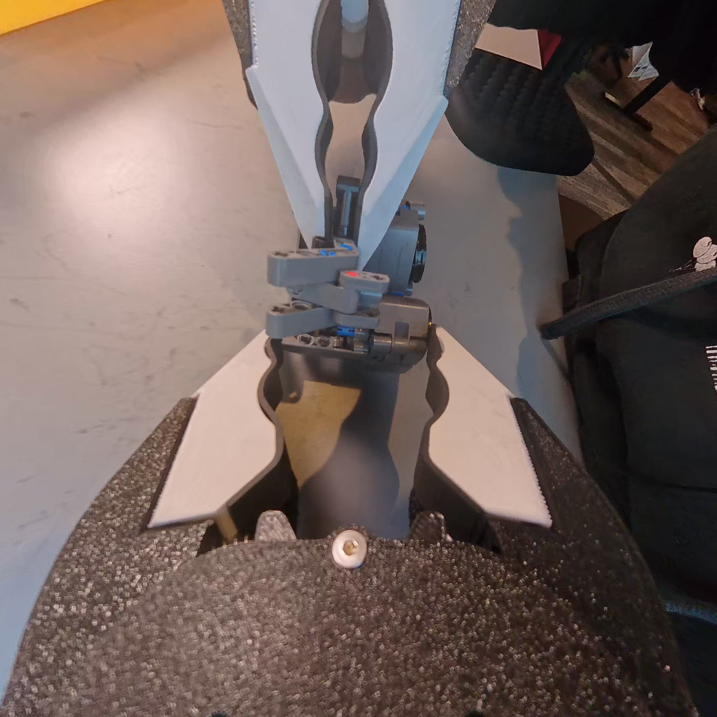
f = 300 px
Prompt: Would the surface at x=502, y=508 be farther from the viewpoint than the surface at x=137, y=227?
Response: nope

Prompt: Would the surface at x=262, y=365 be farther from the viewpoint than the surface at x=442, y=195?
Response: nope

Prompt: Would the surface at x=497, y=488 be farther from the viewpoint than the surface at x=540, y=192?
Response: nope

Prompt: Calculate the distance from the surface at x=442, y=195 to the surface at x=540, y=192.
Response: I get 4.8 in.

Prompt: 3.9 in — is the surface at x=245, y=302 closer than that to the camera?
Response: nope

Prompt: Give an estimate of the distance between the surface at x=137, y=227 and the surface at x=502, y=508.
Response: They're about 7.4 in apart.

